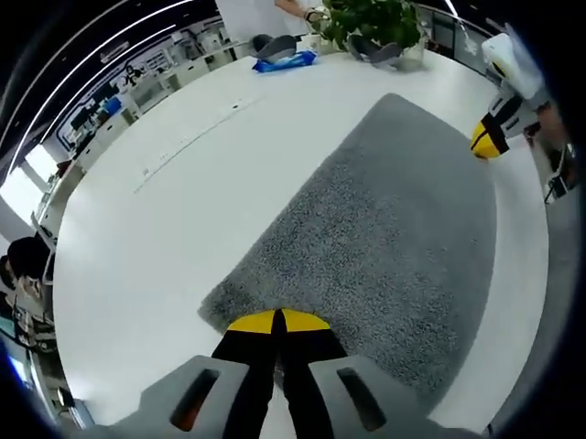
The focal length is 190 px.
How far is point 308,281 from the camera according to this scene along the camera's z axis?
4.66 inches

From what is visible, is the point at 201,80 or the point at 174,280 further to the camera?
the point at 201,80

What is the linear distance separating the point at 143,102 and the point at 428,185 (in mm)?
2701

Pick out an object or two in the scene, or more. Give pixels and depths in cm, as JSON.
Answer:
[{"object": "round white table", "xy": [165, 219], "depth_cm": 19.3}]

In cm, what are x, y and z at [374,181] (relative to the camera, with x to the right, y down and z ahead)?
(7.1, -3.4, 14.6)

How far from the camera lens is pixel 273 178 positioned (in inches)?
7.43

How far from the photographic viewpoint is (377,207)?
13.5 cm

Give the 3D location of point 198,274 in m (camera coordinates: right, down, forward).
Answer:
(-0.077, 0.045, 0.151)

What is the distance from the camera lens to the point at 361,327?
0.100 meters

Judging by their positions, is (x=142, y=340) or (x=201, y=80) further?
(x=201, y=80)

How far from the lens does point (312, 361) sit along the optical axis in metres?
0.060

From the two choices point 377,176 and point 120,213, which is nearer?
point 377,176

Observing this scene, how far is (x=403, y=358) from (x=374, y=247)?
79 millimetres

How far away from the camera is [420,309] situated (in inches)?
3.78

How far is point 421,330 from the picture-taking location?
89mm

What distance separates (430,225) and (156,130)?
0.561 m

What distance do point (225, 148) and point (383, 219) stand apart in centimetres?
20.8

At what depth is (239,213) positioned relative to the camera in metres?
0.175
